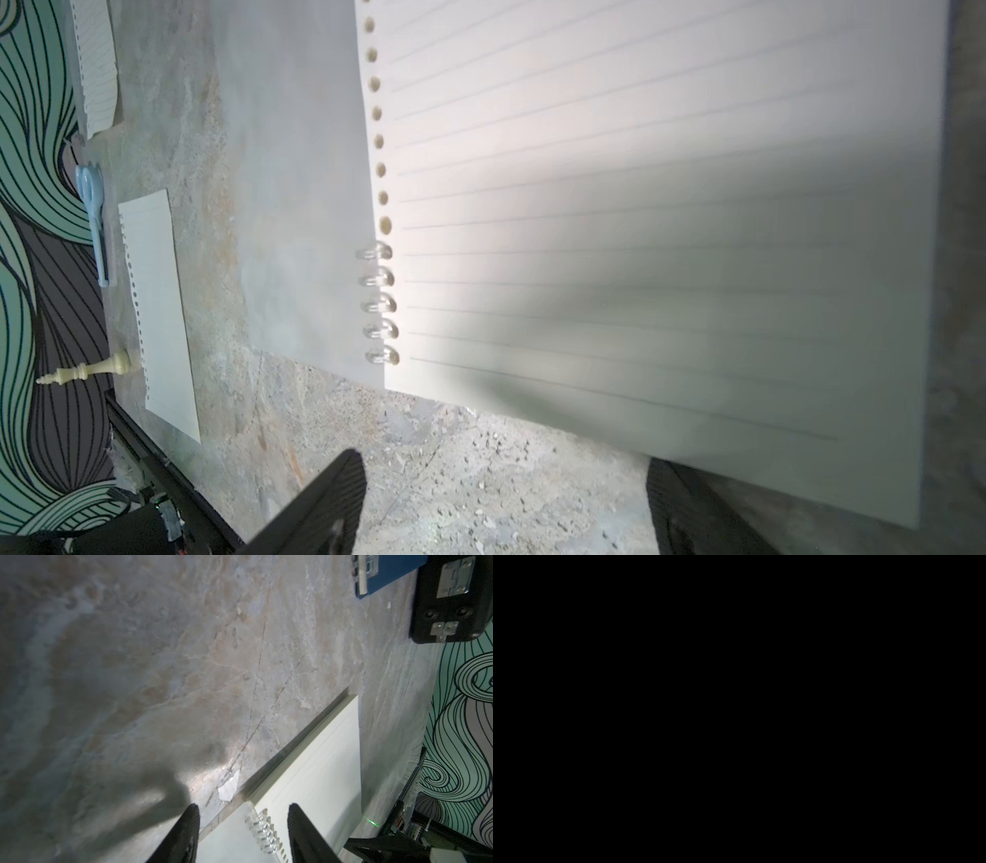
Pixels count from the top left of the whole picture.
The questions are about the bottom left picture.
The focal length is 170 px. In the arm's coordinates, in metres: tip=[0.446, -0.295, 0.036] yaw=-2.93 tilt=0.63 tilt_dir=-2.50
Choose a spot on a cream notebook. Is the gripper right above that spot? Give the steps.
Cream notebook: at (320, 781)
Where the gripper would land: (225, 787)
Gap right in the image ~ 0.110 m
Gap up in the image ~ -0.036 m, ignoring height (the point only appears above the landing spot because of the viewpoint)
Image right, in the arm's axes = (cos(yaw), sin(yaw)) = (cos(-2.93), sin(-2.93)) = (-0.978, -0.210)
Image up, in the arm's axes = (-sin(yaw), cos(yaw)) = (0.210, -0.978)
Move = gap right * image right + gap up * image up = 0.110 * (-0.978, -0.210) + (-0.036) * (0.210, -0.978) = (-0.115, 0.012) m
Goal = tip + move = (0.446, -0.295) + (-0.115, 0.012) = (0.331, -0.283) m
Distance to move = sqrt((-0.115)**2 + 0.012**2) = 0.116 m
Lined up (within 0.02 m)? 0.116 >= 0.02, so no
